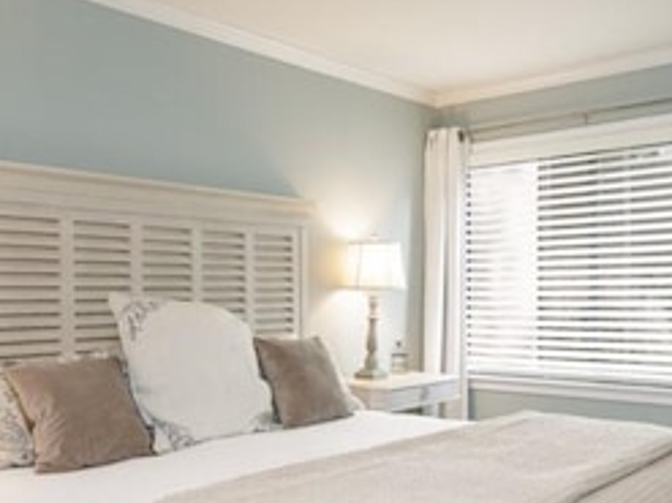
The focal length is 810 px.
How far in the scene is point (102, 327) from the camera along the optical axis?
3228 mm

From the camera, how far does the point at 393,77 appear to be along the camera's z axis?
4758mm

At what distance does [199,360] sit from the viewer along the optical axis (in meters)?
2.93

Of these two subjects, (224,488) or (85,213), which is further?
(85,213)

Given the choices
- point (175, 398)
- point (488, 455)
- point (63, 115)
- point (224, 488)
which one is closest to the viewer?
point (224, 488)

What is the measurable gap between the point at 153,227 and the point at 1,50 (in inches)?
34.0

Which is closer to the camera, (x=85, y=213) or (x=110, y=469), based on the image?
(x=110, y=469)

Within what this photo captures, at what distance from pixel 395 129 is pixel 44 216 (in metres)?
2.39

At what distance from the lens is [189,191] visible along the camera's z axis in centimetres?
355

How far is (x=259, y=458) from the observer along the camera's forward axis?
2524 mm

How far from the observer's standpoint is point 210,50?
12.6 feet

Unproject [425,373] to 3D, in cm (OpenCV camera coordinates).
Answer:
(53, 73, 472)

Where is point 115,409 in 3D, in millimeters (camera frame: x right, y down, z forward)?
(-702, 509, 2570)

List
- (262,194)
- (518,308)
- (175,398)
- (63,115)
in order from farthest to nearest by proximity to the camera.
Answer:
1. (518,308)
2. (262,194)
3. (63,115)
4. (175,398)

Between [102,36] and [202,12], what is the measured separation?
0.49 metres

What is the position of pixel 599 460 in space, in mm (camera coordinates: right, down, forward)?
(745, 595, 2240)

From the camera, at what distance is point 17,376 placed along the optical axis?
2.54 m

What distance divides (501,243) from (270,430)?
2.36 m

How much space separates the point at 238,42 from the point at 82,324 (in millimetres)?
1574

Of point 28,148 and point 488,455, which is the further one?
point 28,148

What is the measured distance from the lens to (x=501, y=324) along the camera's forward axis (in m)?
4.86

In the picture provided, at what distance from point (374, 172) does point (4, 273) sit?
7.60ft

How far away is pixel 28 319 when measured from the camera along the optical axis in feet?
9.84
